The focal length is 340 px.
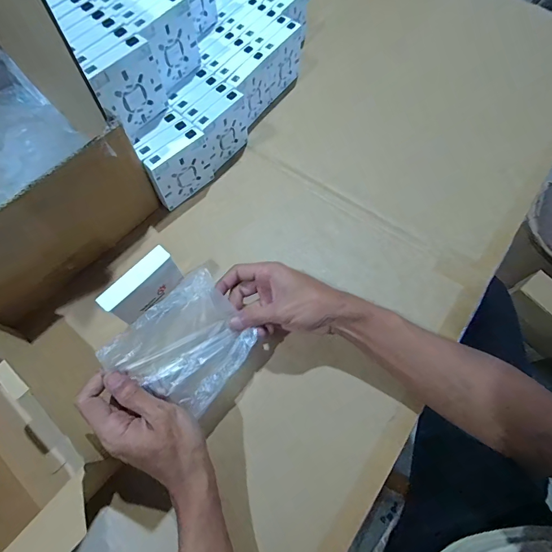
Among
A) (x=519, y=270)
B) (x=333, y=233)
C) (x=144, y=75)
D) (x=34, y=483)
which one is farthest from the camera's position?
(x=519, y=270)

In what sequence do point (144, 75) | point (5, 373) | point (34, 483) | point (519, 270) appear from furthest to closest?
point (519, 270), point (144, 75), point (34, 483), point (5, 373)

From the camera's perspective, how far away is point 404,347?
1.178 feet

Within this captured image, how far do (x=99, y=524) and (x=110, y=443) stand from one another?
4.88 inches

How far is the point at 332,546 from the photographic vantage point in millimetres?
342

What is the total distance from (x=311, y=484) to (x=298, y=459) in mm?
27

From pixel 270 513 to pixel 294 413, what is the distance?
10.0 centimetres

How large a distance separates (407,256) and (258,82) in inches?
13.53

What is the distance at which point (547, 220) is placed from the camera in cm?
99.3

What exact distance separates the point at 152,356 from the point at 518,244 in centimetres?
111.8

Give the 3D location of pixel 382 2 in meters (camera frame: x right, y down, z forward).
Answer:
(0.200, -0.515, 0.646)

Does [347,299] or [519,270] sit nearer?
[347,299]

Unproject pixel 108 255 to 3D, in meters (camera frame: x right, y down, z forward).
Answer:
(-0.224, -0.027, 0.460)

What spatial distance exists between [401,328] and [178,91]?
42.8 cm

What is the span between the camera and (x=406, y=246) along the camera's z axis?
18.57 inches

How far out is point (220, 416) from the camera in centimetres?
38.3

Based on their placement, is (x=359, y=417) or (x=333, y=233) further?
(x=333, y=233)

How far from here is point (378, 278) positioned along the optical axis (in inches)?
18.40

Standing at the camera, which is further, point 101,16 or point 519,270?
point 519,270

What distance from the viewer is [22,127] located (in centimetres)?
37.7

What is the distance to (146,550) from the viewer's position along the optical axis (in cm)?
33.5

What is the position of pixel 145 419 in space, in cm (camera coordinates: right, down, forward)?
(-11.6, 12.8, 30.6)

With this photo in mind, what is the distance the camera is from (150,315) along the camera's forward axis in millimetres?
330
